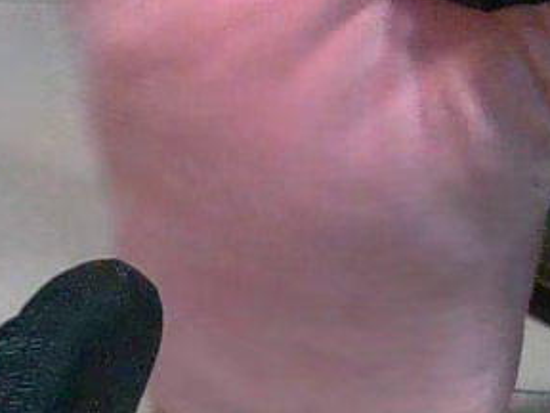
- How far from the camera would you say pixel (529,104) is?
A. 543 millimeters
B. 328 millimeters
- B
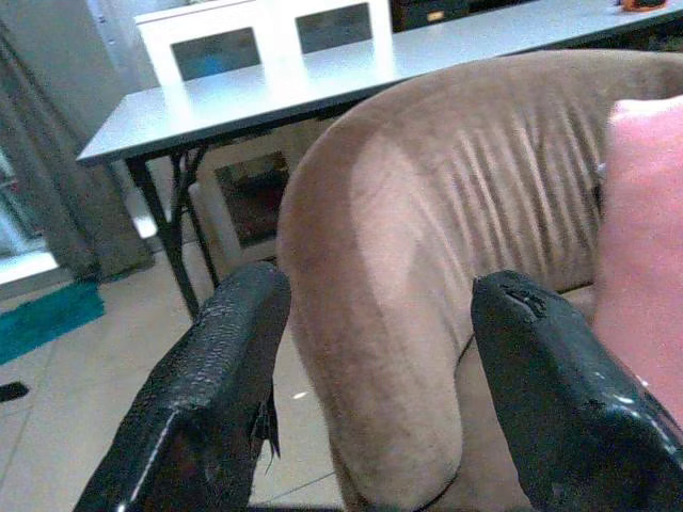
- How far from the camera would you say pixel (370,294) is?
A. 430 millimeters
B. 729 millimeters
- A
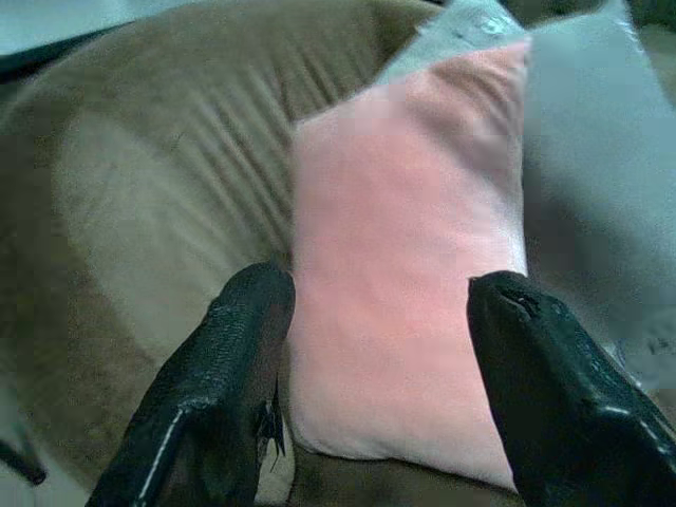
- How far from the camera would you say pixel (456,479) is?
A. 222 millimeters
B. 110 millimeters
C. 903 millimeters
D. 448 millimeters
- D
